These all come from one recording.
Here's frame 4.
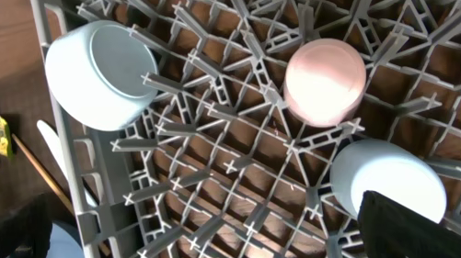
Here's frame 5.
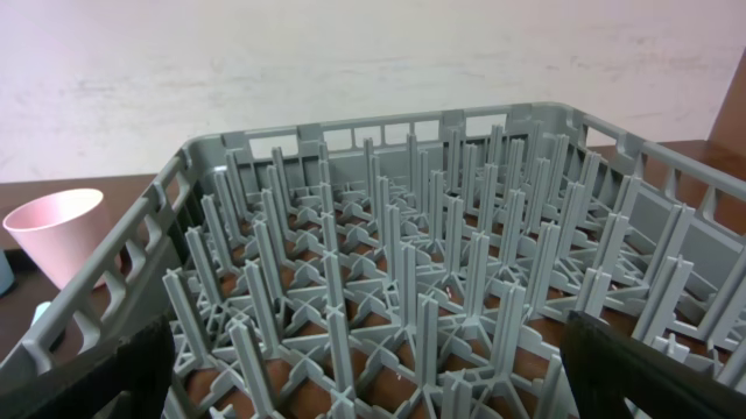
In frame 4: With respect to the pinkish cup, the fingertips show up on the left side of the frame.
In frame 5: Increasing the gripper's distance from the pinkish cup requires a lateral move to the right.
